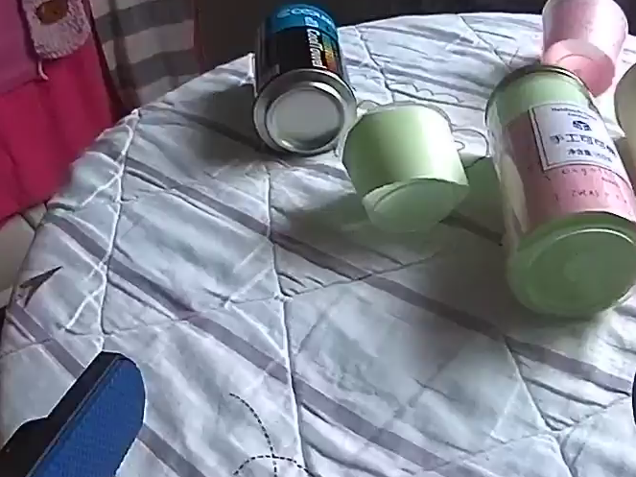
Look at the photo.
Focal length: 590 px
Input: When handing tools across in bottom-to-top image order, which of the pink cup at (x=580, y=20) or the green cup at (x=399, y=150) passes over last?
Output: The pink cup
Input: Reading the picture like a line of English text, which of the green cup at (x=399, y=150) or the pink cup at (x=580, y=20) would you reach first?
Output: The green cup
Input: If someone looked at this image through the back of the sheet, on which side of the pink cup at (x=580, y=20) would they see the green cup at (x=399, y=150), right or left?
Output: Right
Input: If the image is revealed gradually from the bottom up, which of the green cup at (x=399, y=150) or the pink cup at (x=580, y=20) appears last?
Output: The pink cup
